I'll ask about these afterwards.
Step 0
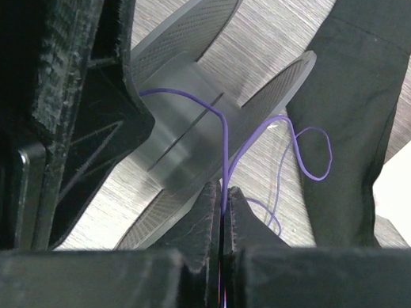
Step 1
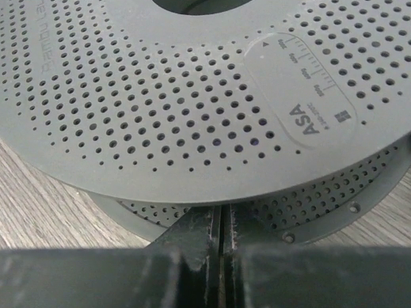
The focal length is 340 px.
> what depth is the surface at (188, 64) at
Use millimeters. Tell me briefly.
Around 108 millimeters.
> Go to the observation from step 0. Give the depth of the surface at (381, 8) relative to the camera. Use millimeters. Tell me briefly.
About 336 millimeters from the camera.
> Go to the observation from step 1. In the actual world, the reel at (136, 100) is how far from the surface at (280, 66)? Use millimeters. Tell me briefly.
Somewhere around 44 millimeters.
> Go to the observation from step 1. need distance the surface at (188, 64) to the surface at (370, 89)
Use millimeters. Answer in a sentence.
That's roughly 54 millimeters.
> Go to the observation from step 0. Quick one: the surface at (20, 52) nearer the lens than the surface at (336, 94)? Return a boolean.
True
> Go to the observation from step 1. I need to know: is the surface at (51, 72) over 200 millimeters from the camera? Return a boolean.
False
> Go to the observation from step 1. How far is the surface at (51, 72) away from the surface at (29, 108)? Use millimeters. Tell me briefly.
~15 millimeters
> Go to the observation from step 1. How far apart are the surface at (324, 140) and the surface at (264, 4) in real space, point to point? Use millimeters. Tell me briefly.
About 56 millimeters, straight-line.
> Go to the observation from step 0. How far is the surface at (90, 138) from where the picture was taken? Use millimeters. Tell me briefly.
114 millimeters, roughly.
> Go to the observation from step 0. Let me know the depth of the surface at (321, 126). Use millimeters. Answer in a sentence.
Its depth is about 340 millimeters.
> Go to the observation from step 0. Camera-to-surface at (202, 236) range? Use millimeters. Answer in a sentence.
I'd estimate 88 millimeters.
